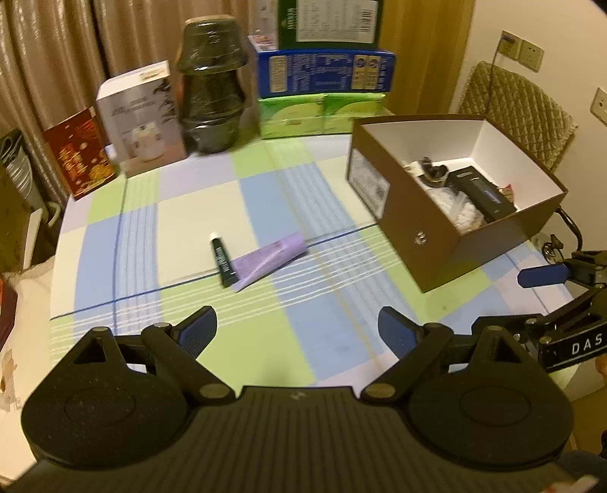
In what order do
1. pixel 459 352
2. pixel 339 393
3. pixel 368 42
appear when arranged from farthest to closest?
pixel 368 42 → pixel 459 352 → pixel 339 393

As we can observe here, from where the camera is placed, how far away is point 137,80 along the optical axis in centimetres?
35.2

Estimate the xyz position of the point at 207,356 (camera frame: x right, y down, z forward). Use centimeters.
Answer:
(-9.7, 12.3, 27.5)

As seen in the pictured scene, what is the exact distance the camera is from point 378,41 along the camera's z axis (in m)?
0.417

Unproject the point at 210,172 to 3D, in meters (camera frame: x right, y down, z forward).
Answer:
(-0.152, -0.120, 0.467)

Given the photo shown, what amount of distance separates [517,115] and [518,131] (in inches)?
1.94

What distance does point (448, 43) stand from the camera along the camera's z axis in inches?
26.17

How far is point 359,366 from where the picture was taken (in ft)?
0.890

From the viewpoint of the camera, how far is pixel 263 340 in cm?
29.0

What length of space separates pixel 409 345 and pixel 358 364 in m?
0.195

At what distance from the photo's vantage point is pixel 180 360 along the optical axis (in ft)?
0.235

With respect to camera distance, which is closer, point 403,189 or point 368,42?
point 403,189

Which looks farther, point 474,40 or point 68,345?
point 474,40

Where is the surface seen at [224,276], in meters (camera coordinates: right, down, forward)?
(-0.088, 0.042, 0.331)

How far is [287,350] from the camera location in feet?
0.930

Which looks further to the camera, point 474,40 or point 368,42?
point 474,40

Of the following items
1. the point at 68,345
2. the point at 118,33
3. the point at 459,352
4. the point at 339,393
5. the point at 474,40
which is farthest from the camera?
the point at 118,33

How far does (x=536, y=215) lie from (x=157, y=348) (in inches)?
18.23

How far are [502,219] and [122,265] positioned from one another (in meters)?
0.484

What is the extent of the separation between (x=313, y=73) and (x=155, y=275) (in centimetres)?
42.1

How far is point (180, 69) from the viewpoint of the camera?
0.366 meters

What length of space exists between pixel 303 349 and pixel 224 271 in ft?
0.435

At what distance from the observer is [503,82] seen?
596 millimetres
